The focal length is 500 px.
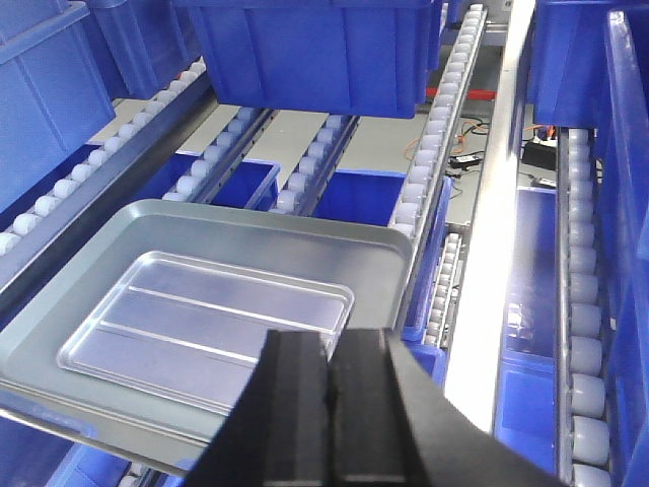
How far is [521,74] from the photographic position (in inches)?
28.54

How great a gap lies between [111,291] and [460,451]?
467 millimetres

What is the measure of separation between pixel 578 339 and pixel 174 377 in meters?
0.34

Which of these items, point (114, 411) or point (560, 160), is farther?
point (560, 160)

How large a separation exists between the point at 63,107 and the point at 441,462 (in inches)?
28.63

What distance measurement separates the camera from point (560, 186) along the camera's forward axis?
1.963 feet

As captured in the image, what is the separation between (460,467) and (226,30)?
0.71m

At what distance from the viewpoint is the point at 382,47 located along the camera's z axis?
0.64 meters

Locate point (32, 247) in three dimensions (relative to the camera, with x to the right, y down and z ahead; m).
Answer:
(-0.308, 0.021, 0.537)

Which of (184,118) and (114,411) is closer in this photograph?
(114,411)

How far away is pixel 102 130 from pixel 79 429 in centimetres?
47.4

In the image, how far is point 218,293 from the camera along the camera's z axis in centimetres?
47.7

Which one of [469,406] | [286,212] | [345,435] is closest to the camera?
[345,435]

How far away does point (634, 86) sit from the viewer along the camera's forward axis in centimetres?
38.3

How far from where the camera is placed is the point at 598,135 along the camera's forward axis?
1.932 feet

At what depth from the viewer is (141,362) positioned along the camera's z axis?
419 millimetres

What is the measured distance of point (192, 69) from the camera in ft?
2.80

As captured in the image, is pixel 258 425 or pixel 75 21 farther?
pixel 75 21

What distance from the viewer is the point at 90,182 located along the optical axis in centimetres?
61.9

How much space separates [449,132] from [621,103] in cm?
33.6

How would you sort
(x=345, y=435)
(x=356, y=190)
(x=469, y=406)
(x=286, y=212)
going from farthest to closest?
(x=356, y=190) → (x=286, y=212) → (x=469, y=406) → (x=345, y=435)

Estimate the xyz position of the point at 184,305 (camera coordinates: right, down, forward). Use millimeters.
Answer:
(-130, 73, 468)

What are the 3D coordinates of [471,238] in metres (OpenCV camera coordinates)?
(0.140, 0.011, 0.478)
